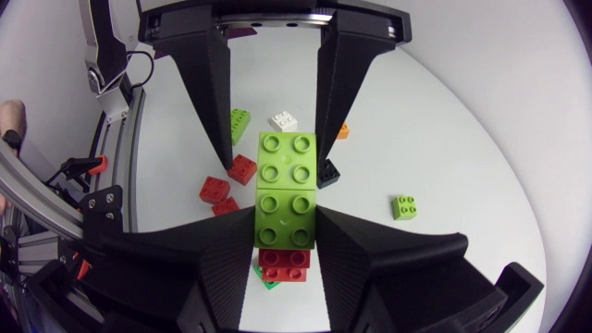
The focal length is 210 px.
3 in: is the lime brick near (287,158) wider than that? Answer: no
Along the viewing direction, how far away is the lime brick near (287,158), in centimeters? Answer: approximately 11.7 cm
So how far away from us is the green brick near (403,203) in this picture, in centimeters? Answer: approximately 26.5 cm
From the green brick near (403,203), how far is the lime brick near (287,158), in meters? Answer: approximately 0.232 m
